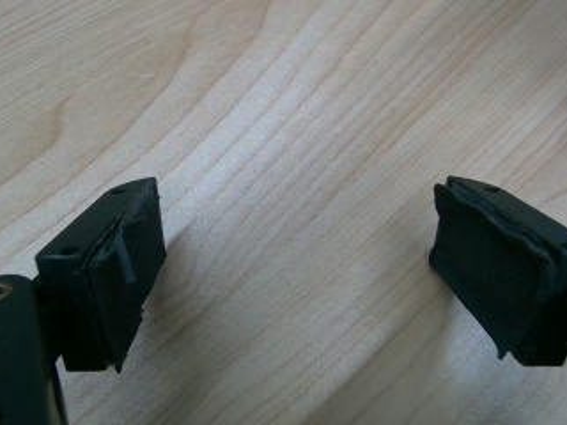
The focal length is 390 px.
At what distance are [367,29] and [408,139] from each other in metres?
0.05

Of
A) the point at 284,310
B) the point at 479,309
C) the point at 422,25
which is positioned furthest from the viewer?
the point at 422,25

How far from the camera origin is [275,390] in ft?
0.29

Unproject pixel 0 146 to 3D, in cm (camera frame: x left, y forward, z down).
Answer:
(8.6, 11.4, -2.0)

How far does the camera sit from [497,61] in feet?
0.44

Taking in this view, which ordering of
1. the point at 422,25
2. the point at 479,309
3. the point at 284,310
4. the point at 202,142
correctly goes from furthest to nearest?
1. the point at 422,25
2. the point at 202,142
3. the point at 284,310
4. the point at 479,309

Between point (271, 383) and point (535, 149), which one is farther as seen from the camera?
point (535, 149)

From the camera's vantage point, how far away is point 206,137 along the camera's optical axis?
0.387 ft

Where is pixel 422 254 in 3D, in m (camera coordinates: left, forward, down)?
(-0.037, 0.104, 0.011)

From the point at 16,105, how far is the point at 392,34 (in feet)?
0.42

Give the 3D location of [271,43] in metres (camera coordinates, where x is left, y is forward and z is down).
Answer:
(0.004, 0.135, -0.060)

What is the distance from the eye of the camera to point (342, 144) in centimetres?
11.8

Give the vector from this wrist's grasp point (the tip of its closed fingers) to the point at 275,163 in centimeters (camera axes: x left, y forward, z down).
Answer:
(0.5, 0.7, -1.0)

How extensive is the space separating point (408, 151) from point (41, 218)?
0.354 ft

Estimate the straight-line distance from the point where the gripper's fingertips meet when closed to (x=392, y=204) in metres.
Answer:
0.03

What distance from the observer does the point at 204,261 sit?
10.1 cm

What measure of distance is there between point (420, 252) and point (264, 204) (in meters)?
0.04

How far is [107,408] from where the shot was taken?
86mm

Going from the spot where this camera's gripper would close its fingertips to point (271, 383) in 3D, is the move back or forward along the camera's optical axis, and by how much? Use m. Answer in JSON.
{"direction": "back", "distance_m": 0.018}

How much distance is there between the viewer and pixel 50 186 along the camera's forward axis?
109mm

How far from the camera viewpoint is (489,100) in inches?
4.99

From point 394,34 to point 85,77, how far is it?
0.11 metres

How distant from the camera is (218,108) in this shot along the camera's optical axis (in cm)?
12.2

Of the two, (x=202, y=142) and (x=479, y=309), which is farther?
(x=202, y=142)

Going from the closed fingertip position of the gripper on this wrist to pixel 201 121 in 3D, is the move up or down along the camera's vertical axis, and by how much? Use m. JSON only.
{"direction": "up", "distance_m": 0.024}

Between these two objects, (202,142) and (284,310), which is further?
(202,142)

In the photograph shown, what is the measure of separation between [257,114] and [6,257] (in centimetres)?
8.2
